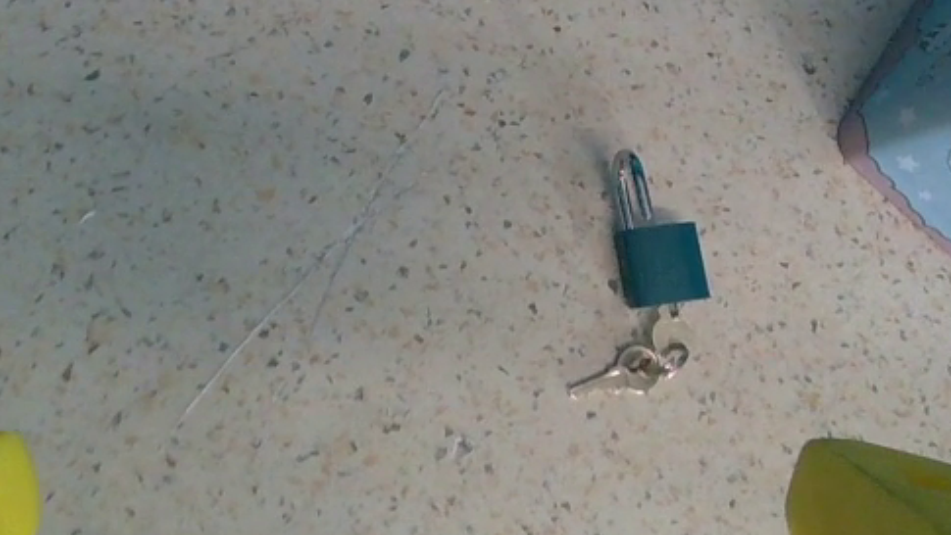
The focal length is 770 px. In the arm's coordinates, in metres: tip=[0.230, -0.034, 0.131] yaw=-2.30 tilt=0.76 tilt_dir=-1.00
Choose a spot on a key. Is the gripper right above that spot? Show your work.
Key: pixel (630, 369)
Spot straight below the gripper: (300, 427)
Error right in the picture ≈ 0.099 m
Error up in the picture ≈ 0.016 m
Picture right, in the arm's axes = (cos(yaw), sin(yaw)) = (cos(-2.30), sin(-2.30)) = (-0.666, -0.746)
Picture up, in the arm's axes = (-sin(yaw), cos(yaw)) = (0.746, -0.666)
Move = error right × picture right + error up × picture up = 0.099 × (-0.666, -0.746) + 0.016 × (0.746, -0.666) = (-0.054, -0.085) m
Target = tip + move = (0.230, -0.034) + (-0.054, -0.085) = (0.176, -0.119) m
Length of the move = √((-0.054)² + (-0.085)²) = 0.101 m
Lined up (within 0.02 m)? 0.101 ≥ 0.02, so no
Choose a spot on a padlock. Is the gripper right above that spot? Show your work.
Padlock: pixel (659, 255)
Spot straight below the gripper: (300, 427)
Error right in the picture ≈ 0.106 m
Error up in the picture ≈ 0.050 m
Picture right, in the arm's axes = (cos(yaw), sin(yaw)) = (cos(-2.30), sin(-2.30)) = (-0.666, -0.746)
Picture up, in the arm's axes = (-sin(yaw), cos(yaw)) = (0.746, -0.666)
Move = error right × picture right + error up × picture up = 0.106 × (-0.666, -0.746) + 0.050 × (0.746, -0.666) = (-0.033, -0.112) m
Target = tip + move = (0.230, -0.034) + (-0.033, -0.112) = (0.197, -0.146) m
Length of the move = √((-0.033)² + (-0.112)²) = 0.117 m
Lined up (within 0.02 m)? 0.117 ≥ 0.02, so no
